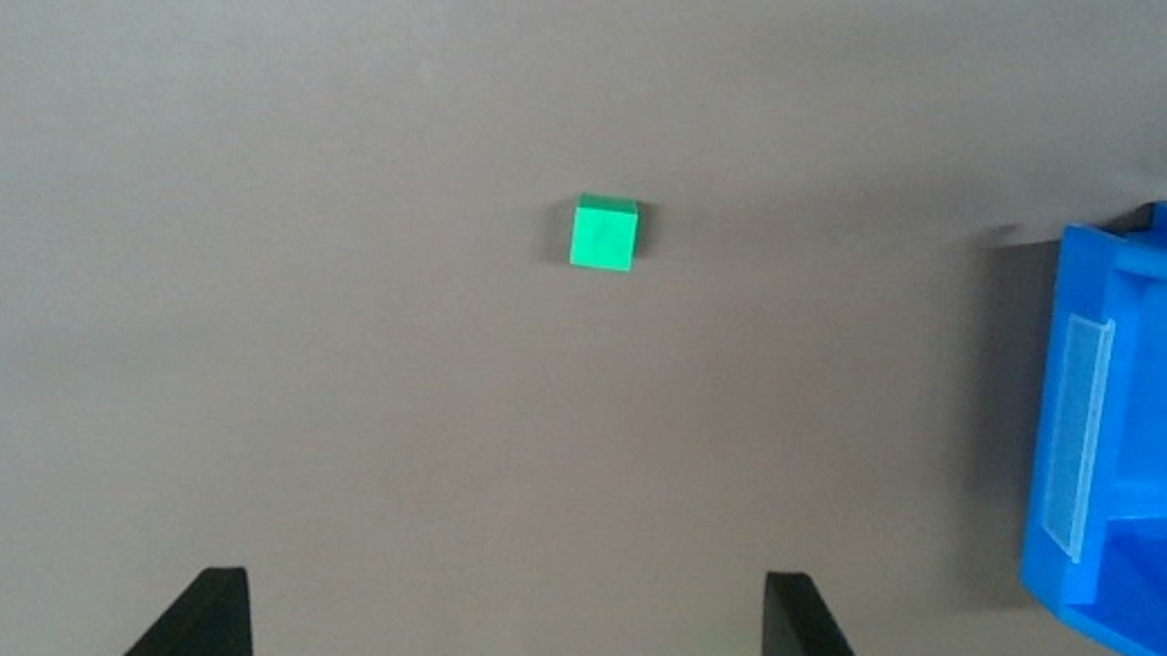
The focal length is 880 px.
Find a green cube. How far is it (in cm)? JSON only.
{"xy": [604, 231], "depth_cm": 51.3}
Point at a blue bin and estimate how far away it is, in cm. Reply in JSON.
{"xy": [1150, 548], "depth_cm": 57.2}
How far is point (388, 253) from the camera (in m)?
0.55
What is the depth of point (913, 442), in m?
0.57
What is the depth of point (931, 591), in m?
0.61
